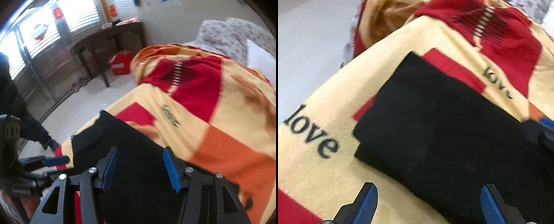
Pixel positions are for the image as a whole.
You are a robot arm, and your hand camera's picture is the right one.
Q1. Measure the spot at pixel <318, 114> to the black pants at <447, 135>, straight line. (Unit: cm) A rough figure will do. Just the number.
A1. 11

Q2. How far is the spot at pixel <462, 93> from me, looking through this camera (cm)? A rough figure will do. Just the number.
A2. 19

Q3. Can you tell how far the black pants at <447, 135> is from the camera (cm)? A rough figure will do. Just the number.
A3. 16

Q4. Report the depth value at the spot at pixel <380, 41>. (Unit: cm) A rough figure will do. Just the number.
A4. 23

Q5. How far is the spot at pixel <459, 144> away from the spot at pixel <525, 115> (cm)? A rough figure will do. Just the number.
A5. 17

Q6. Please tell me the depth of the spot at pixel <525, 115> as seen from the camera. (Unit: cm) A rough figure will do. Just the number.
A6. 27

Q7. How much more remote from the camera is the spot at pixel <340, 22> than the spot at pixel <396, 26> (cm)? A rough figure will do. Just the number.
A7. 59

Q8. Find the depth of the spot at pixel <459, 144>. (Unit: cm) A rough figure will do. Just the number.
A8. 16

